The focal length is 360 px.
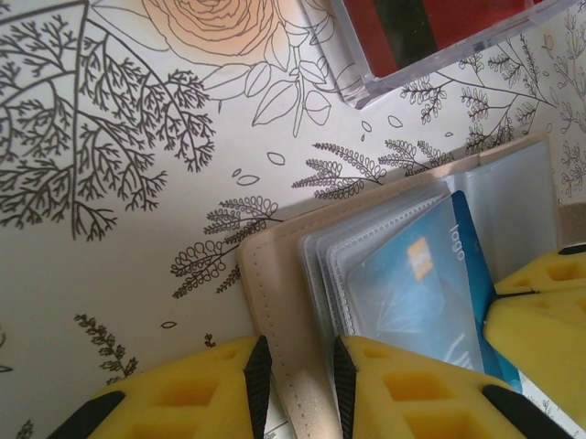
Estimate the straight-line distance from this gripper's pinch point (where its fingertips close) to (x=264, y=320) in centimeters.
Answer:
1.3

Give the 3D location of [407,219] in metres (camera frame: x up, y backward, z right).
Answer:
(0.000, -0.100, 0.031)

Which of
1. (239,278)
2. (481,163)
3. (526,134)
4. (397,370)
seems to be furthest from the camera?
(526,134)

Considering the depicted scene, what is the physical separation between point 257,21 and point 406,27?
0.038 metres

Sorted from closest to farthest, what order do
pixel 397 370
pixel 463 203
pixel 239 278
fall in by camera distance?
1. pixel 397 370
2. pixel 239 278
3. pixel 463 203

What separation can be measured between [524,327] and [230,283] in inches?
3.62

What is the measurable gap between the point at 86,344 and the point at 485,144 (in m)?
0.155

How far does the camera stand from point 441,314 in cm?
10.9

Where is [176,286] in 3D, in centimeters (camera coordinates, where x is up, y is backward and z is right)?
(-1.5, -8.3, -2.8)

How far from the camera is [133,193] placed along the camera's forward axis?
7.7 centimetres

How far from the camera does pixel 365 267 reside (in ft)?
0.300

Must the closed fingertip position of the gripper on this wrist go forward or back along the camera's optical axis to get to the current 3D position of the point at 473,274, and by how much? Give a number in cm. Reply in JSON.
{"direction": "forward", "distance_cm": 2.3}

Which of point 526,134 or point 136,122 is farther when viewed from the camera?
point 526,134

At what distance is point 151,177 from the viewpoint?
0.260ft

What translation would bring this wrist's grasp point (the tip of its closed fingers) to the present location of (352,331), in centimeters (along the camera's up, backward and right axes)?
(0.6, 0.4, 1.2)

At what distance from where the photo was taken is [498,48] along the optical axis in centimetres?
15.1

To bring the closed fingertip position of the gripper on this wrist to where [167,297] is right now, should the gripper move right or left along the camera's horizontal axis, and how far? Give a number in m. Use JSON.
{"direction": "left", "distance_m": 0.031}

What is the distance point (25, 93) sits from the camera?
0.067m

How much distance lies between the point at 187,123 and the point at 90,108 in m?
0.020

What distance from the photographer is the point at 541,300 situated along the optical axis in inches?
4.41

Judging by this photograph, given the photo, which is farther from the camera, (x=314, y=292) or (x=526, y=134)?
(x=526, y=134)

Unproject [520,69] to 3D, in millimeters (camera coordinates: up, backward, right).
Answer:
(69, -161, 103)

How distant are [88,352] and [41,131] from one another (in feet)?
0.149

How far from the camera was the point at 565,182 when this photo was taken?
18.9 cm

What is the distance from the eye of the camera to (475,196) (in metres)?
0.131

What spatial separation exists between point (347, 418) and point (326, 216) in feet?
0.173
